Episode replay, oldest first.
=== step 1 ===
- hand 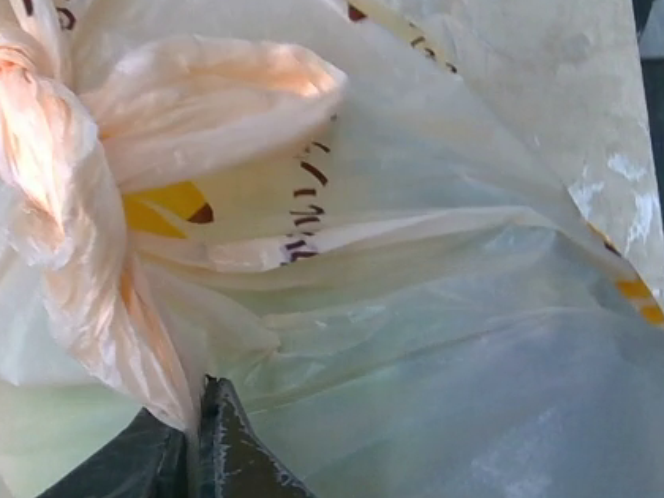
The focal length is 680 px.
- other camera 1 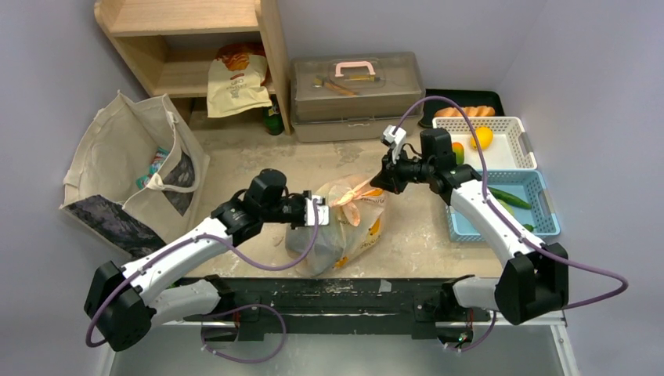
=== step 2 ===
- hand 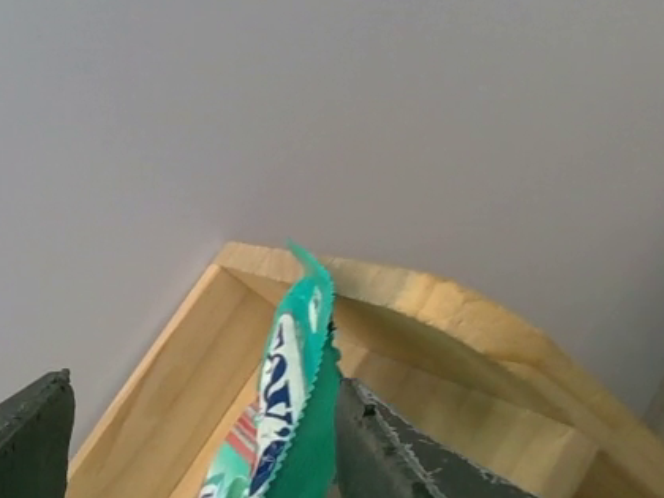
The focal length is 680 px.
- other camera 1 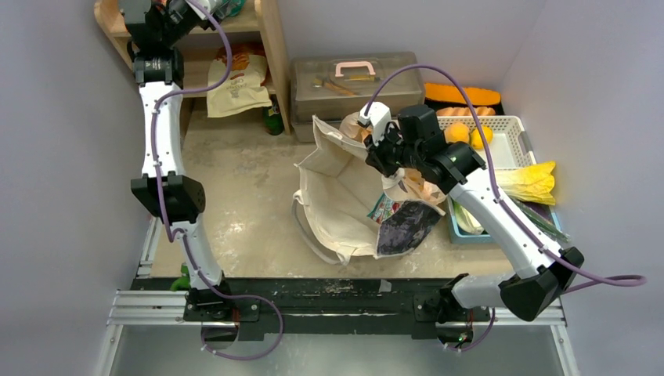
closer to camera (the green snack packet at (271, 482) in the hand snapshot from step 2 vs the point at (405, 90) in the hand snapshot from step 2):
green snack packet at (271, 482) in the hand snapshot from step 2
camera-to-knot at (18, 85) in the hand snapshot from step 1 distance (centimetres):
13
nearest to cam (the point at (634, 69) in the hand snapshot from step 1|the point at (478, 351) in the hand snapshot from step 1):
point at (478, 351) in the hand snapshot from step 1
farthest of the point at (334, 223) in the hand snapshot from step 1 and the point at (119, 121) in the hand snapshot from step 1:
point at (334, 223) in the hand snapshot from step 1
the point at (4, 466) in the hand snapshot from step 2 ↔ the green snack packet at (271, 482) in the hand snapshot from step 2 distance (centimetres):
10
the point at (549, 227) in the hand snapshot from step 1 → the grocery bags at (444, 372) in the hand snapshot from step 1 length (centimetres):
5
